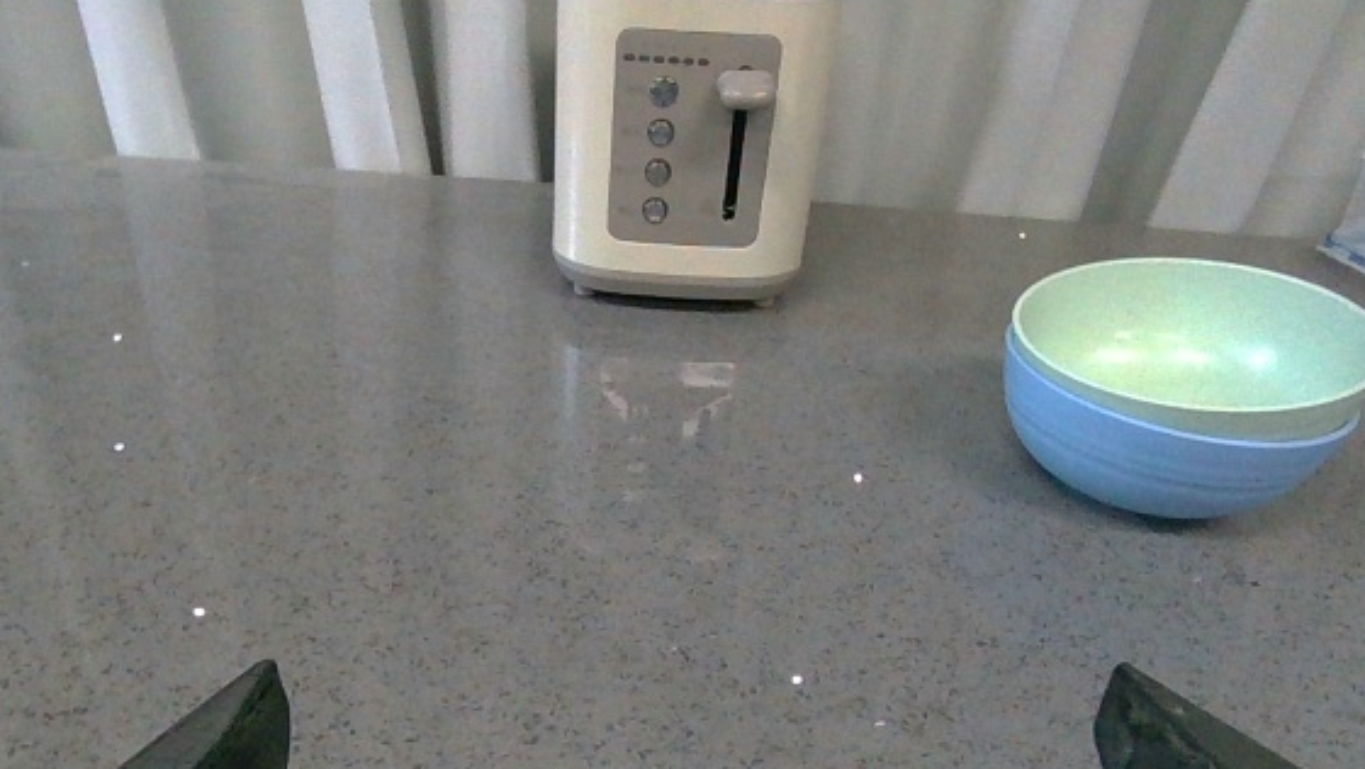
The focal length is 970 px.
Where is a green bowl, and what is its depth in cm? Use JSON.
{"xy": [1195, 344], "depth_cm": 45.4}
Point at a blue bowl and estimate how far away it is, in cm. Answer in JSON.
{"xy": [1142, 456], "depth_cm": 37.2}
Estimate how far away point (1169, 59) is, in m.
0.727
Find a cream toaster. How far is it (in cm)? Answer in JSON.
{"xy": [689, 120], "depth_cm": 52.1}
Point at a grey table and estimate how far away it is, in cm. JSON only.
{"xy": [427, 580], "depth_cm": 36.4}
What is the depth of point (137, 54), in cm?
80.7
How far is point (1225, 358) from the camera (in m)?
0.446
